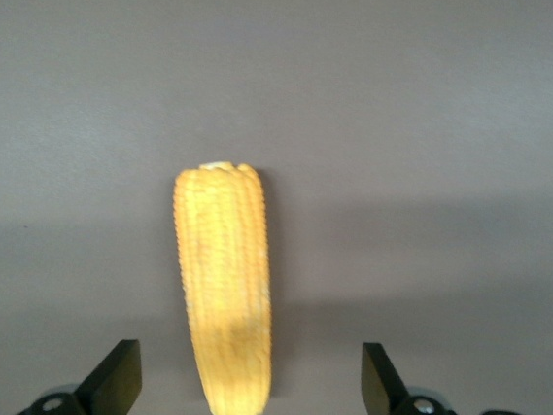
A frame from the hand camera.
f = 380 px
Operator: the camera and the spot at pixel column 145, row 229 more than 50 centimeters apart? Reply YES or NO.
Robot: NO
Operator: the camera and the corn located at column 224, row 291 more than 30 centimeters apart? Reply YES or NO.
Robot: NO
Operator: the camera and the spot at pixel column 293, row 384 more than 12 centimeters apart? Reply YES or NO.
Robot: YES
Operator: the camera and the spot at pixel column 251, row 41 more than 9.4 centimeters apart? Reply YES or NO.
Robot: YES
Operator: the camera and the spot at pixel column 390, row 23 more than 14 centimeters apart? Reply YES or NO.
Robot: YES
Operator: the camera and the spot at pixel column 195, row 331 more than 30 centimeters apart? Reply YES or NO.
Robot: NO
